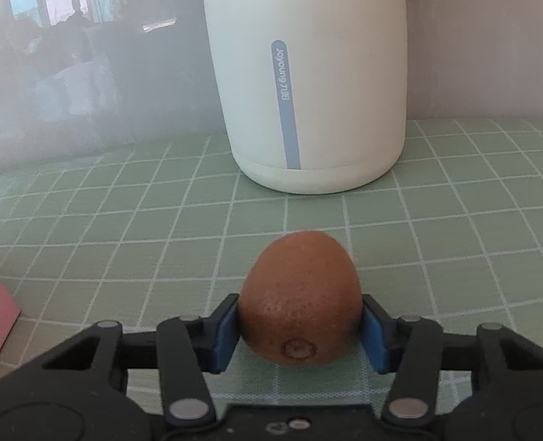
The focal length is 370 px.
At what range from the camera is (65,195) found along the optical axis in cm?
28.7

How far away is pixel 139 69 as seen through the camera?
31.6 centimetres

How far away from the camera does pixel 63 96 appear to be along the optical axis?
0.336 meters

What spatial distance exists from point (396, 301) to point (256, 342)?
0.256ft

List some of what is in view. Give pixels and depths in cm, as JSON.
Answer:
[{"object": "green checked tablecloth", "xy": [509, 250], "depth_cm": 17.2}, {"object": "brown kiwi", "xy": [301, 297], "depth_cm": 11.0}, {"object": "tall white thermos jug", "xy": [309, 40], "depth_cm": 17.3}]

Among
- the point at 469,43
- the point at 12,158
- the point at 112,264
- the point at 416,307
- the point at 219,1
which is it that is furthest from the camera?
the point at 12,158

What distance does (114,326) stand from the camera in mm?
89

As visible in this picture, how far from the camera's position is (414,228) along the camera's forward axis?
19.7 cm

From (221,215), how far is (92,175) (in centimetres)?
15.1

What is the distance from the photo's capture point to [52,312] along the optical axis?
188 millimetres

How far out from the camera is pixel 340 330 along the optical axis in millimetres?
111

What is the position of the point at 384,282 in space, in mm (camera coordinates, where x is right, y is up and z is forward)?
(54, -30, 173)

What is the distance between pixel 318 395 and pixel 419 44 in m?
0.280

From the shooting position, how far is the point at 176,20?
28.6 cm

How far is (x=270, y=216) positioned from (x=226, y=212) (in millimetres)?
30

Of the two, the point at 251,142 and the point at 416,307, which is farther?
the point at 251,142

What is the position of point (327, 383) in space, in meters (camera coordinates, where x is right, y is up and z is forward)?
(0.022, -0.066, 0.139)

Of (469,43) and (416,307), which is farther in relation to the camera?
(469,43)
